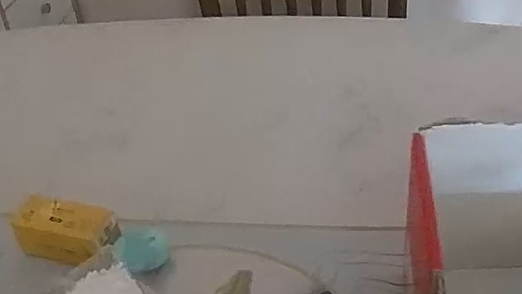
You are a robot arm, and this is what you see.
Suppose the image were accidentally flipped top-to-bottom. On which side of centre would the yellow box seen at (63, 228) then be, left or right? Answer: left
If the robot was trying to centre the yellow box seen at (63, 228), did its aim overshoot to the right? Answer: yes
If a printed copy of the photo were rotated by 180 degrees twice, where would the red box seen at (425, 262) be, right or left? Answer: right
